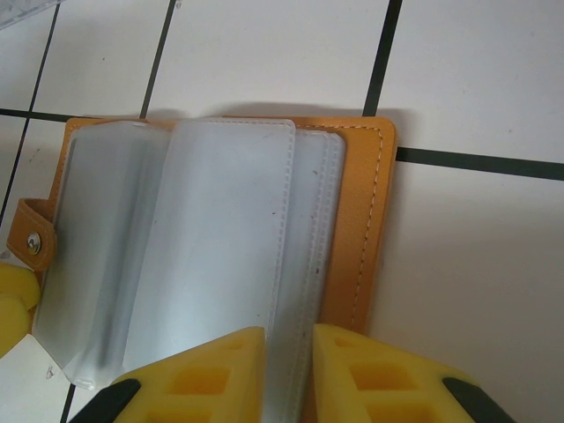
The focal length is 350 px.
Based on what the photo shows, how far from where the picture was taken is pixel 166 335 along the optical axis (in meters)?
0.108

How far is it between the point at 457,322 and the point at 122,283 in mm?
107

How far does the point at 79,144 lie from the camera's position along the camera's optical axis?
0.493ft

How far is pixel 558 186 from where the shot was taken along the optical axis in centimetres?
7.7

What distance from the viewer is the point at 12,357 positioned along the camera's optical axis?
17.2cm

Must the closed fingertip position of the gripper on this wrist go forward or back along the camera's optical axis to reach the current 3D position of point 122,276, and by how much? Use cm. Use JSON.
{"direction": "forward", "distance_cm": 3.0}

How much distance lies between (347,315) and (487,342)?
32 mm

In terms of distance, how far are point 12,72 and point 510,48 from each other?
26.6cm

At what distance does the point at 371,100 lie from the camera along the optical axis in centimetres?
10.1

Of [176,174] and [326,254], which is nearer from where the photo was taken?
[326,254]

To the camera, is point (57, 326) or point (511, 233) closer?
point (511, 233)

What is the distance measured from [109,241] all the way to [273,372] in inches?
3.04

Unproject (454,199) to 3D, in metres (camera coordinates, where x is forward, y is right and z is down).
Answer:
(0.087, 0.043, -0.004)

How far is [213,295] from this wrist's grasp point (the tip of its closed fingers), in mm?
26

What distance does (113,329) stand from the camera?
4.83 inches

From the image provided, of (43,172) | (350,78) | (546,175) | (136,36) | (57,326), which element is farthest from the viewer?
(43,172)

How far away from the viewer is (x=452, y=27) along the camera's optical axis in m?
0.093

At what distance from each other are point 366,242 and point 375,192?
0.50 inches

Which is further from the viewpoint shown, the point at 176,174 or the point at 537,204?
the point at 176,174

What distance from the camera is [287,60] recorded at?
118 mm

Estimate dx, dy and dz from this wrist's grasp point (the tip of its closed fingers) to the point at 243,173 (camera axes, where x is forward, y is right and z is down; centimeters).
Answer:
(0.7, -1.3, -4.6)

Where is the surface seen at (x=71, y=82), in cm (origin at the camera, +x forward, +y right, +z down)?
(18.2, -11.1, -7.0)

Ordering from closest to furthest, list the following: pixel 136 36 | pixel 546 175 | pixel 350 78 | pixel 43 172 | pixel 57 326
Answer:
pixel 546 175, pixel 350 78, pixel 57 326, pixel 136 36, pixel 43 172

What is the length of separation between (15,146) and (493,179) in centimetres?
24.1

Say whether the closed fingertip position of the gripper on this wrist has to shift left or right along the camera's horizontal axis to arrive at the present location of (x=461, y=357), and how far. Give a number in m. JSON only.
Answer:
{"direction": "right", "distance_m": 0.040}

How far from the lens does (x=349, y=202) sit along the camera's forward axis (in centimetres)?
8.9

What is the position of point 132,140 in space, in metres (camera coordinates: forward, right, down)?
(0.130, -0.056, -0.028)
